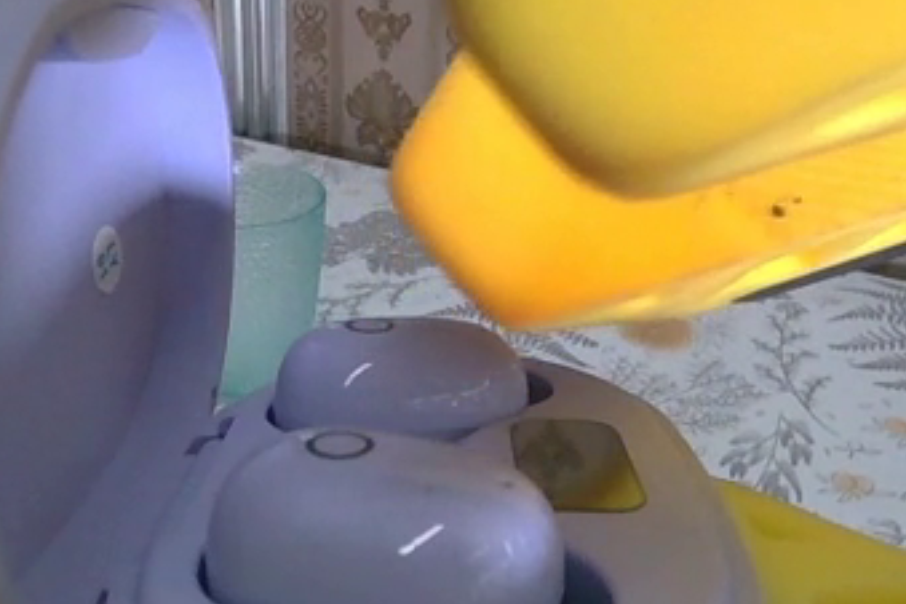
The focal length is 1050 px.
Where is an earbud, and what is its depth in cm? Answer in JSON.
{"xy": [423, 546], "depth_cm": 5.7}
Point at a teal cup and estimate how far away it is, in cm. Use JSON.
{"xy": [281, 199], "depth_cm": 49.9}
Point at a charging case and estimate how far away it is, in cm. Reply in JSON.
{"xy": [20, 287], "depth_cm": 6.7}
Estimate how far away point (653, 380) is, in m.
0.521
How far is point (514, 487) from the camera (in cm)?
6.2
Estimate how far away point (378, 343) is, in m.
0.086
